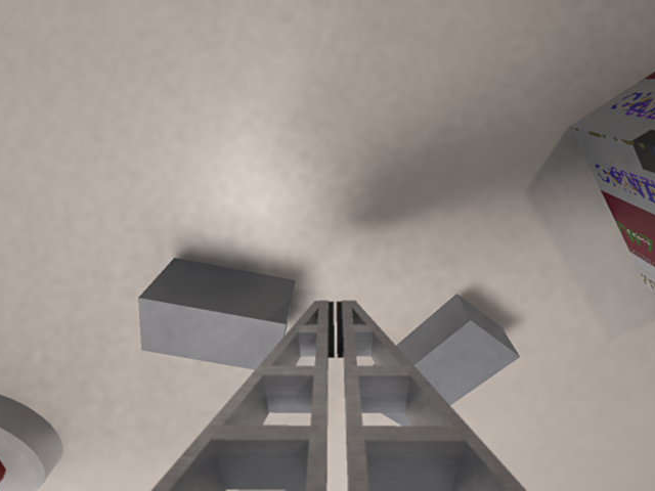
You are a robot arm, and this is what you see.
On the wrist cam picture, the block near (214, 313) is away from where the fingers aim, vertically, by 12 mm down.
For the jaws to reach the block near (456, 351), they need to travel 58 mm right, 41 mm down and 19 mm forward.
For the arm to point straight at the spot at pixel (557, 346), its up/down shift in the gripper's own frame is 55 mm down.
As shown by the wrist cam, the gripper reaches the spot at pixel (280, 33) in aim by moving up.
